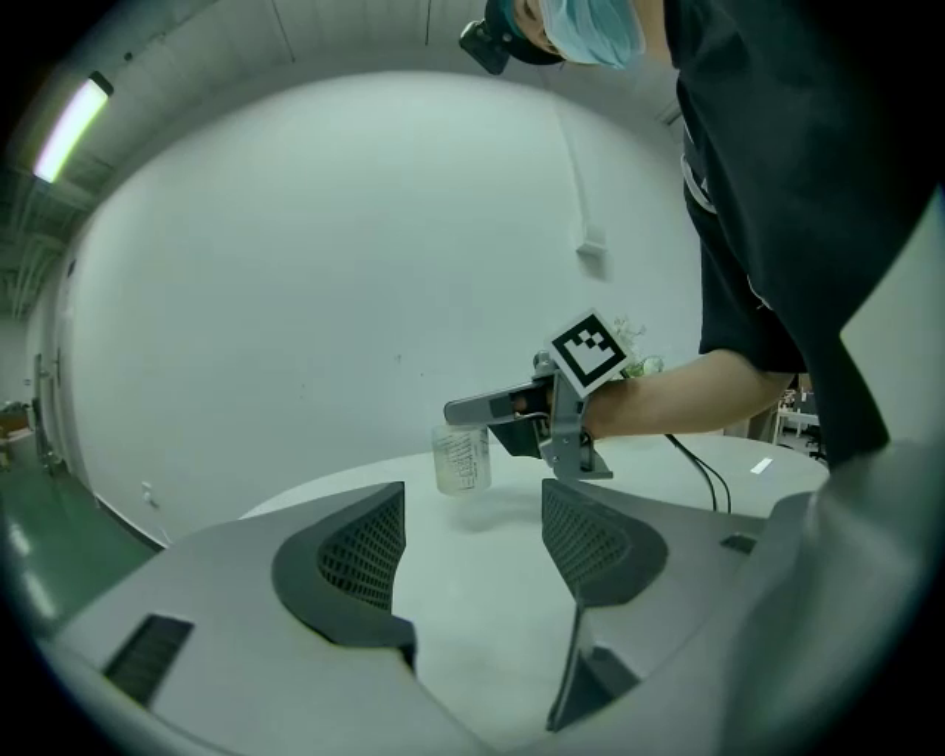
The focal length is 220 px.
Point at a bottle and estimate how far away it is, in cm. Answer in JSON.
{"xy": [461, 461], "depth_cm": 22.6}
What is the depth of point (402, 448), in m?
0.512
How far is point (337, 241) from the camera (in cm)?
47.0
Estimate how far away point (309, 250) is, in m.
0.457
